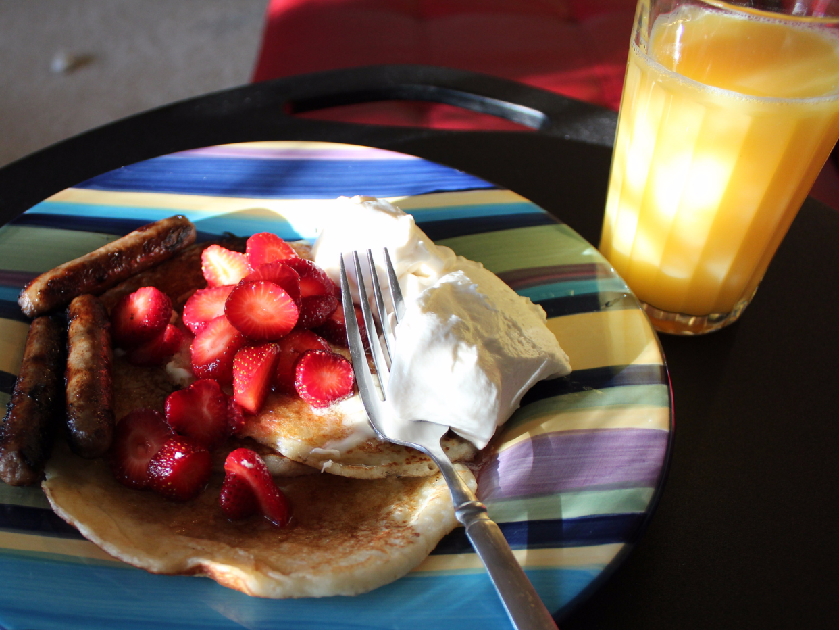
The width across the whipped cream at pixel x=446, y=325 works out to 5.8 centimeters.
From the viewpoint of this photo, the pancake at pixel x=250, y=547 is 30.9 centimeters away.
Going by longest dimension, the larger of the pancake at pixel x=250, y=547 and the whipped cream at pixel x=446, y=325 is the pancake.
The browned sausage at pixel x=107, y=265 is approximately 1.6 centimeters in width.
